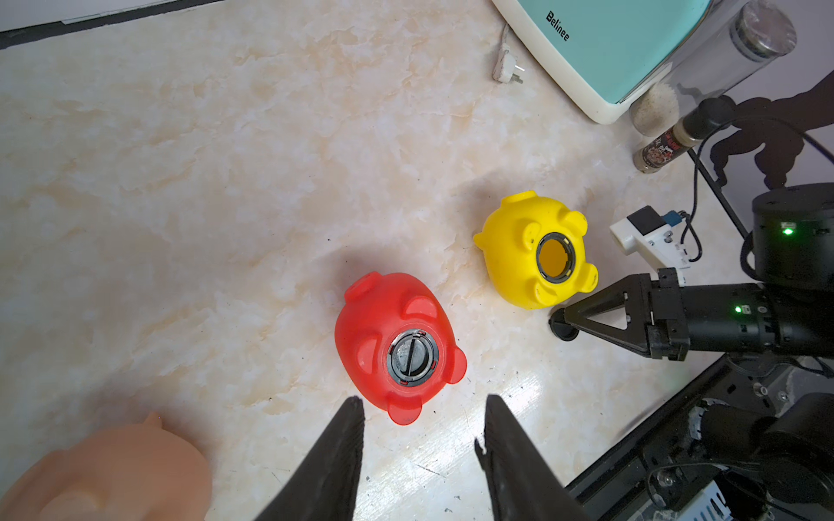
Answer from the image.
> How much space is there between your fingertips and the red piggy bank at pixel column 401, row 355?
My estimate: 15.2 cm.
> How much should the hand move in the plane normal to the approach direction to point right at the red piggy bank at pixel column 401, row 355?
To center the red piggy bank at pixel column 401, row 355 on the tool axis, the gripper moves 1.5 cm left and 9.5 cm down.
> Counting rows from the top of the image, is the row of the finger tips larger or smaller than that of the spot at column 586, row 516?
The row number is smaller for the finger tips.
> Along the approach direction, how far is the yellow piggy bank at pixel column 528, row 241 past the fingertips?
Roughly 18.0 cm.
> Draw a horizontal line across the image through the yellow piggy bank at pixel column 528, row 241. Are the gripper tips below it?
Yes.
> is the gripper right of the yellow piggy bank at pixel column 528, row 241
No.
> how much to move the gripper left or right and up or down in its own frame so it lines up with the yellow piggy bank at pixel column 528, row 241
Move the gripper 10.0 cm right and 2.6 cm down.
